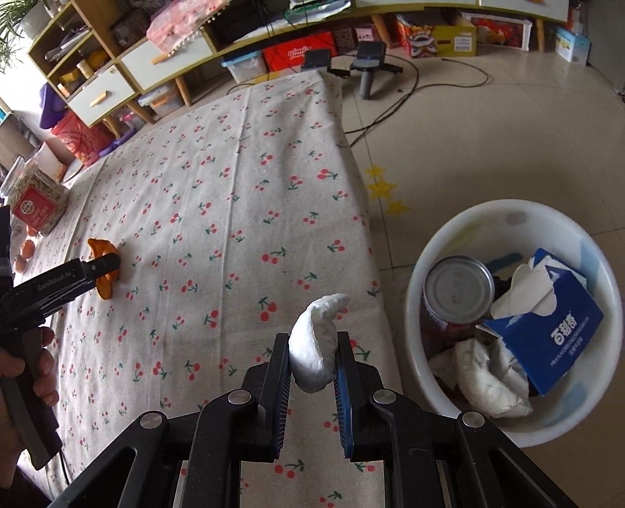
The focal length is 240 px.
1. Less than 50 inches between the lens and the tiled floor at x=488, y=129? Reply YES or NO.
YES.
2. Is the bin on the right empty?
No, it has items in it.
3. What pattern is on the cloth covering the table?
The cloth has a pattern of small red cherries with green stems and leaves.
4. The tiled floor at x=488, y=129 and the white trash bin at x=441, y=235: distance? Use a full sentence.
The distance separating the tiled floor at x=488, y=129 and the white trash bin at x=441, y=235 is roughly 26.0 inches.
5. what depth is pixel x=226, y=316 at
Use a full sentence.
In this image, the depth of pixel x=226, y=316 is roughly 7.9 inches.
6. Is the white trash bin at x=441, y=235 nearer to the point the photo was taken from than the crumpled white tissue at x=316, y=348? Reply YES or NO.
NO.
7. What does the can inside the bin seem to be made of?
The can seems to be made of metal.
